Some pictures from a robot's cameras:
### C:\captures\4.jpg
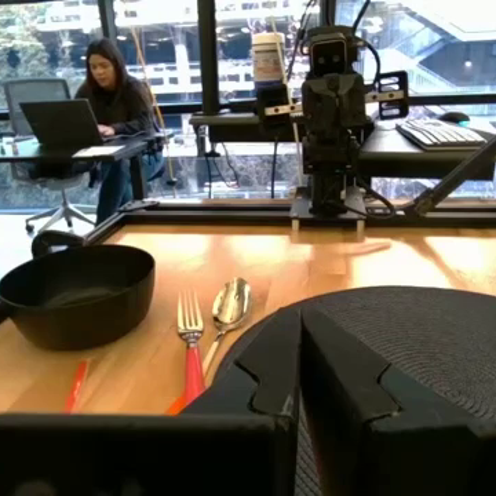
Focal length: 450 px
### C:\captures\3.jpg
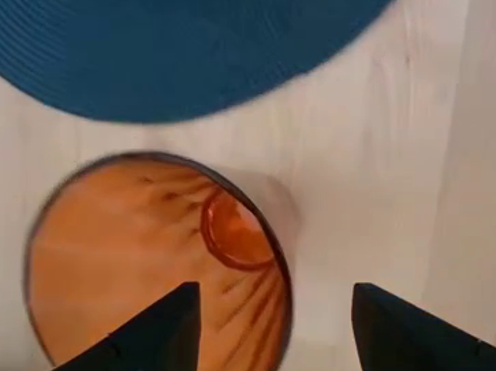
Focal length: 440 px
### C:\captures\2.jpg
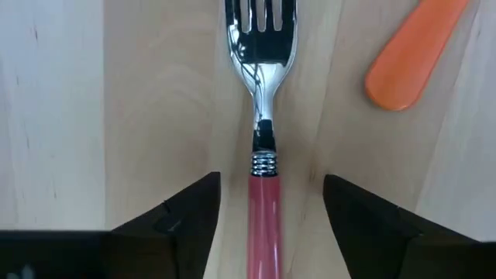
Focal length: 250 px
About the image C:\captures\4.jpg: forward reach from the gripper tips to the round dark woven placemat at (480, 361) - 24 cm.
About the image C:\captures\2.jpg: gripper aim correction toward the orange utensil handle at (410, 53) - 5 cm to the right; 5 cm up.
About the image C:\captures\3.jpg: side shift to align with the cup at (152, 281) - 6 cm to the left.
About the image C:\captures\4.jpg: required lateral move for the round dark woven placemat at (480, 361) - Right.
